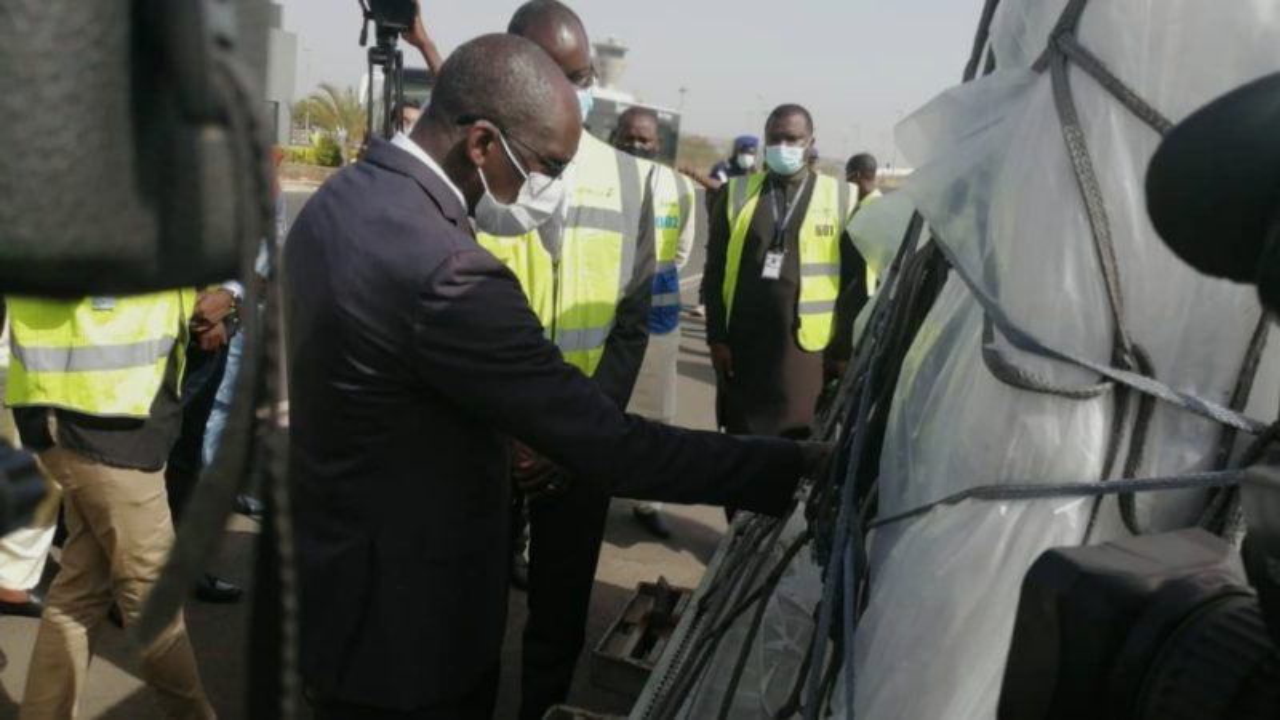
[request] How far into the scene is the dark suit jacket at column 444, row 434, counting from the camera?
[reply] 6.8ft
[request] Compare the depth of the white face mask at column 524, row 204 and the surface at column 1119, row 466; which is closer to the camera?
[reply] the surface at column 1119, row 466
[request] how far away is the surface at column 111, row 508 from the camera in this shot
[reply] 8.8ft
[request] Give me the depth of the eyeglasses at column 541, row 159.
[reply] 7.2ft
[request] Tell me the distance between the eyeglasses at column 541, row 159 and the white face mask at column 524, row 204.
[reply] 0.5ft
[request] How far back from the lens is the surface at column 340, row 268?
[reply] 6.6ft
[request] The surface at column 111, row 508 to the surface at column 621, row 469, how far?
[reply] 3.4ft
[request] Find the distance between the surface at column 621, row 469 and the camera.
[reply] 6.7ft
